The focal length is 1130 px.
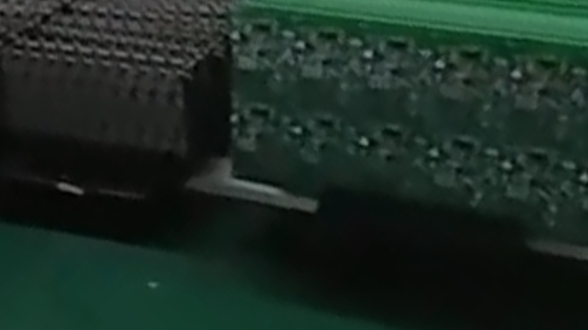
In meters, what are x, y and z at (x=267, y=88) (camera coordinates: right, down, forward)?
(-0.019, -0.054, 0.809)

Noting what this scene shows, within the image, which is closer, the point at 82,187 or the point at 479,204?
the point at 479,204

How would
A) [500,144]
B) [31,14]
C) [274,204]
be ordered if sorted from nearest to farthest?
[500,144], [274,204], [31,14]

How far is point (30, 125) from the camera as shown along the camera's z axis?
0.874 metres

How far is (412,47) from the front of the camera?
753 millimetres

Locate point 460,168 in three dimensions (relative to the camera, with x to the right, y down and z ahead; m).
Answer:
(0.112, 0.002, 0.767)

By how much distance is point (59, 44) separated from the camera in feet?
2.897

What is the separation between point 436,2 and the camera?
2.605 feet

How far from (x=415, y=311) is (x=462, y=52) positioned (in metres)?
0.179

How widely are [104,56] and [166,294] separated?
7.69 inches

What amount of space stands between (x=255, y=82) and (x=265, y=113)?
24 mm

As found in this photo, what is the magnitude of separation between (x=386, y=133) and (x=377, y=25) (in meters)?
0.076

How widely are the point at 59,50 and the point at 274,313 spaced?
27.4cm

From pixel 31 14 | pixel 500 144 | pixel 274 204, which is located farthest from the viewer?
pixel 31 14

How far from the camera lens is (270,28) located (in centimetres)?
78.8

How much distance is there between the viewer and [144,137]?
86.2 cm

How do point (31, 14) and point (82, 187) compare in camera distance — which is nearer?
point (82, 187)

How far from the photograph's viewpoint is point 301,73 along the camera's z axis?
792 millimetres

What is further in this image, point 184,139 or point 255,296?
point 184,139

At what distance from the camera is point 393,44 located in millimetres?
758

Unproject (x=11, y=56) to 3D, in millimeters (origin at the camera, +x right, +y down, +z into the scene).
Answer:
(-221, -85, 879)

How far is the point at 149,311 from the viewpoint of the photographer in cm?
78.5

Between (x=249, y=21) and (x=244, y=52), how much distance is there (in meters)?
0.025
